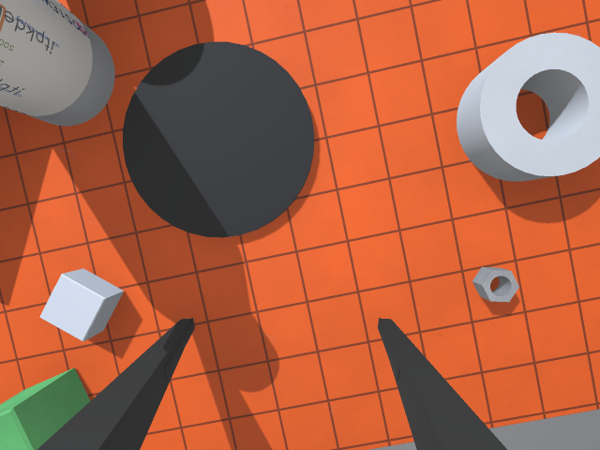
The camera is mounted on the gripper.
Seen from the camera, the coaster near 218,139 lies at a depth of 13.9 cm.
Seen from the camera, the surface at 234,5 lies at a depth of 14.0 cm.
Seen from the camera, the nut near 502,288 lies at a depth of 13.8 cm.
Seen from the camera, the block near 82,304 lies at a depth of 13.4 cm.
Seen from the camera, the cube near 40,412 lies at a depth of 12.7 cm.
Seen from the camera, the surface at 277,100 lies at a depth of 13.7 cm.
